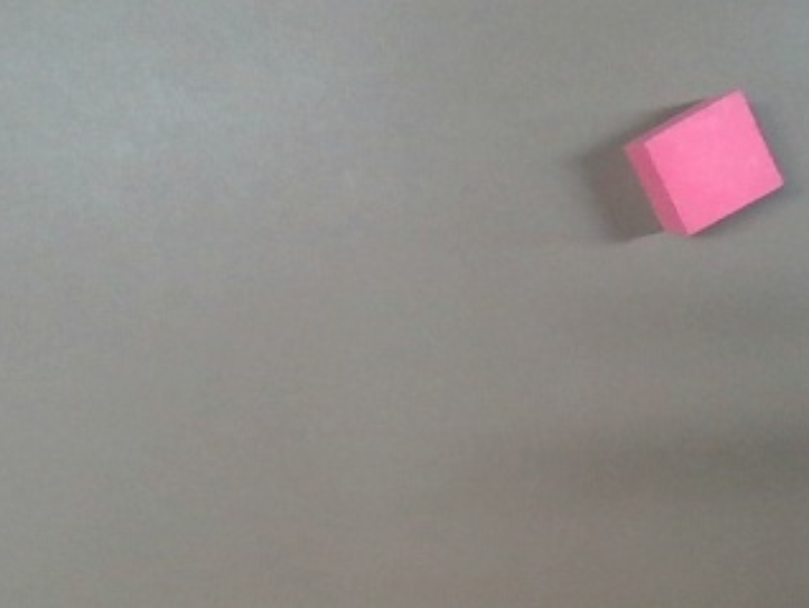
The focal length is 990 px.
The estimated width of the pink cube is 0.069 meters.
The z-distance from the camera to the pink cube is 0.545 meters.
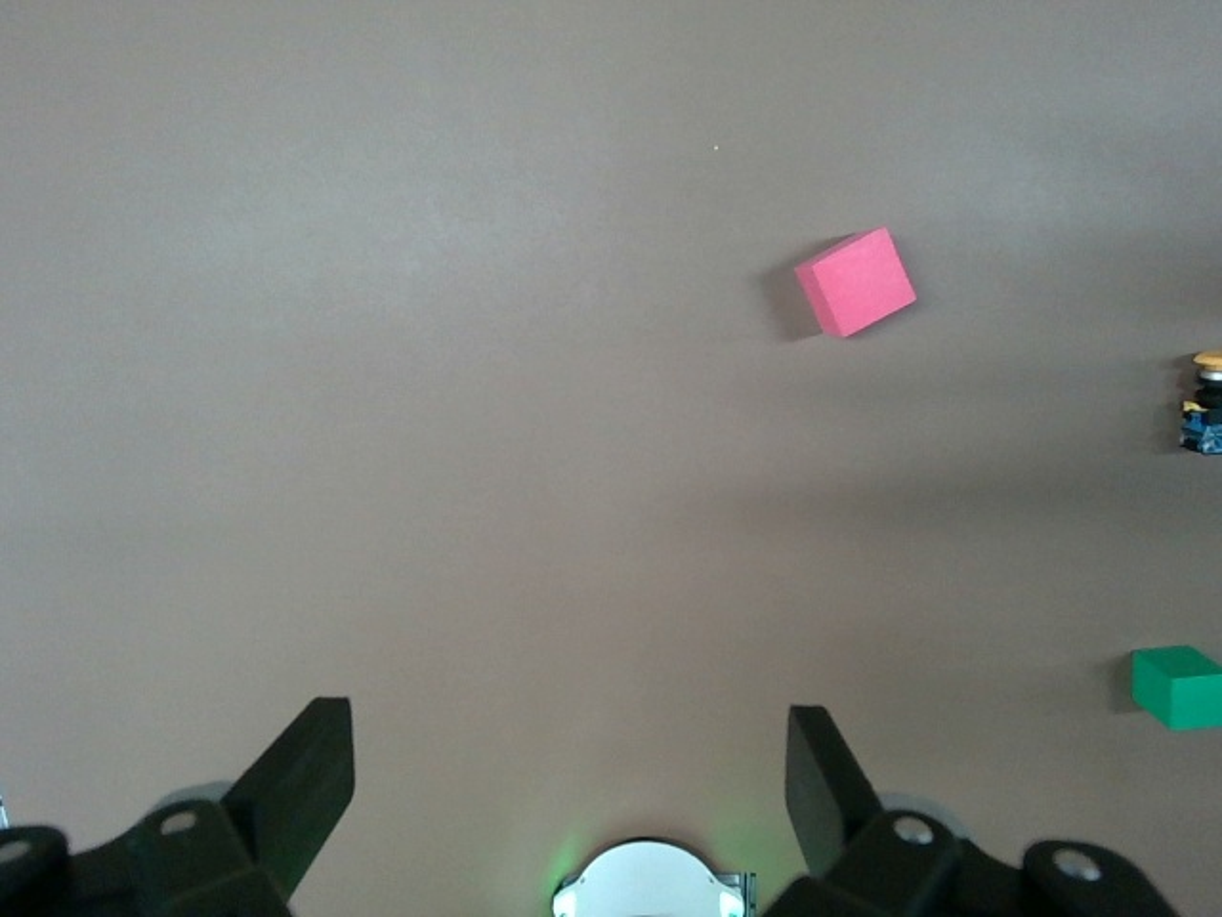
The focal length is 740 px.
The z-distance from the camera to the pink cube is 0.537 meters.
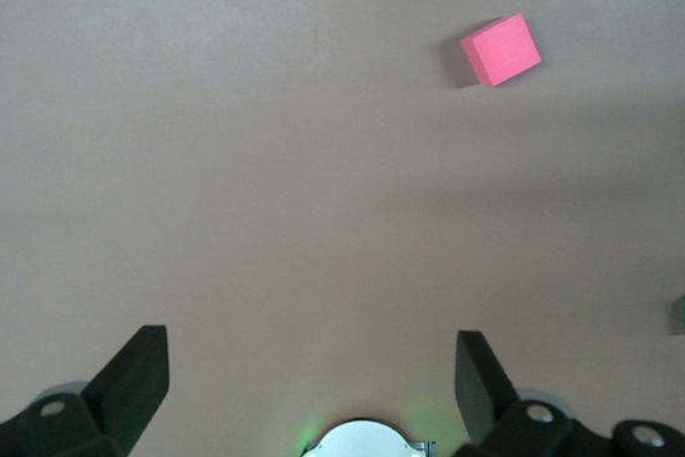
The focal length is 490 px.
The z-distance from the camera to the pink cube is 0.536 meters.
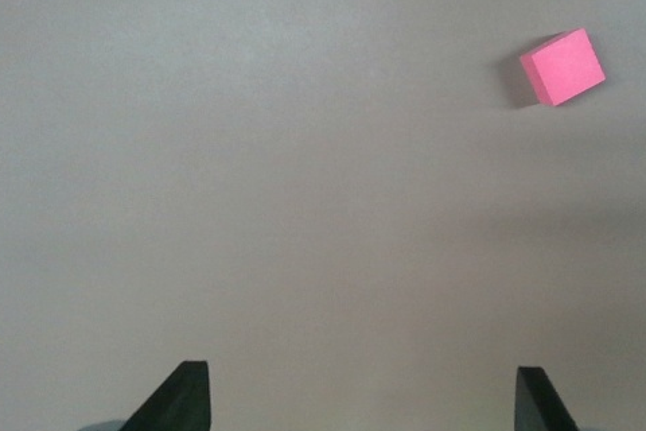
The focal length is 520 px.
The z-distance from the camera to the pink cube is 0.536 meters.
